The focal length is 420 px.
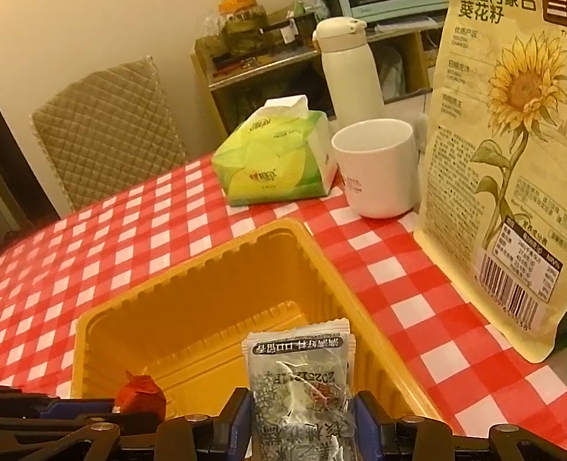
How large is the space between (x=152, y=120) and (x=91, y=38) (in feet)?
1.33

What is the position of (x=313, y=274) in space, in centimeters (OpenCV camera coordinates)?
(2.2, 3.2, 31.3)

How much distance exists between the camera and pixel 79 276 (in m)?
0.56

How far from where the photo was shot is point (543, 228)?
9.21 inches

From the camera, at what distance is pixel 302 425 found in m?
0.13

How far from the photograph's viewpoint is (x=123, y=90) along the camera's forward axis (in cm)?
121.4

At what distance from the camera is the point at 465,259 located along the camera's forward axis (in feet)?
1.06

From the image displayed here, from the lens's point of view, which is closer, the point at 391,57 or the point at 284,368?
the point at 284,368

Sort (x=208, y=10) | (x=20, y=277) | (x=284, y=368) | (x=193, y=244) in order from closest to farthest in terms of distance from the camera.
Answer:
(x=284, y=368)
(x=193, y=244)
(x=20, y=277)
(x=208, y=10)

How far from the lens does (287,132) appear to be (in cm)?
49.0

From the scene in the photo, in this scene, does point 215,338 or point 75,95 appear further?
point 75,95

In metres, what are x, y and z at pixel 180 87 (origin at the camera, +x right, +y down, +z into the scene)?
(-0.355, -0.500, 1.405)

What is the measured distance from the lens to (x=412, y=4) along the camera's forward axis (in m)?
1.11

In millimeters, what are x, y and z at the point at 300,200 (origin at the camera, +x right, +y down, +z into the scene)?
(20, -37, 525)

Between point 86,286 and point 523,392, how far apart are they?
0.51 meters

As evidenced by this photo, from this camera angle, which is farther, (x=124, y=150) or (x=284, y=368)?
(x=124, y=150)

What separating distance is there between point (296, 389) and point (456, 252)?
245 mm

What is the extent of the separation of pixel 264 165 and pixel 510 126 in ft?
0.99

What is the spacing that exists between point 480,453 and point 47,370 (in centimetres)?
46.6

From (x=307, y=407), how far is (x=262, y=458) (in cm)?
2.2

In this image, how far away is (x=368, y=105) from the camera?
0.55 metres

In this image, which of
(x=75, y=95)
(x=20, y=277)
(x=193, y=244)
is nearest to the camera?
(x=193, y=244)

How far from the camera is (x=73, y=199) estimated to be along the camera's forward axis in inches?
50.96
